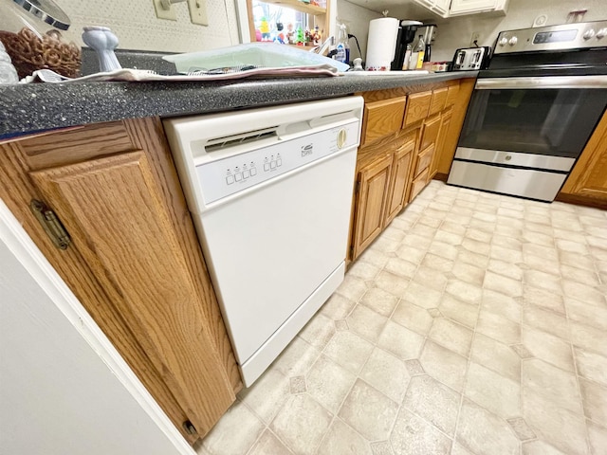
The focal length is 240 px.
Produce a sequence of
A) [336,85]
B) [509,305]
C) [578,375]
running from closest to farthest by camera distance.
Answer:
[336,85] → [578,375] → [509,305]

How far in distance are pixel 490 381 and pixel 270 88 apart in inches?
41.4

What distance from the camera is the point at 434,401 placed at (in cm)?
74

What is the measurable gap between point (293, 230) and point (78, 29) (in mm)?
784

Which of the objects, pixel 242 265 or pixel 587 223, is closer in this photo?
pixel 242 265

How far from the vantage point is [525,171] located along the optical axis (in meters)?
1.76

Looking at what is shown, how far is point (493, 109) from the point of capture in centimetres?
172

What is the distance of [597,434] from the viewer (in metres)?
0.66

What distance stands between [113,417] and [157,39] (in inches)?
39.9

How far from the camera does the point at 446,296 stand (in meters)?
1.09

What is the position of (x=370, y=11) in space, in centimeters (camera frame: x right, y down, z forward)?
(49, -158, 178)

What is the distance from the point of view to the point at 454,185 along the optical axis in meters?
2.10

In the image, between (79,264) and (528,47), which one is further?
(528,47)

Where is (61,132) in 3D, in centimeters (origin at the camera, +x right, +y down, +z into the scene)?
(-26, -10, 26)

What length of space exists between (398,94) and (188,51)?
80 cm

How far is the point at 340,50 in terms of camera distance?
53.1 inches

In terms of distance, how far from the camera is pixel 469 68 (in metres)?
1.80

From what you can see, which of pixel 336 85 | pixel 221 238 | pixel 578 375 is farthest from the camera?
pixel 578 375

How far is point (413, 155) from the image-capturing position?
1.40 metres

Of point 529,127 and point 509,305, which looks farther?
point 529,127

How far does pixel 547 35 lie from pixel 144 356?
8.27 feet

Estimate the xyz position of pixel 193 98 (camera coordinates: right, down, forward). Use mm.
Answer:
(-152, -179, 337)

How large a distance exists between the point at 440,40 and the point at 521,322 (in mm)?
2369
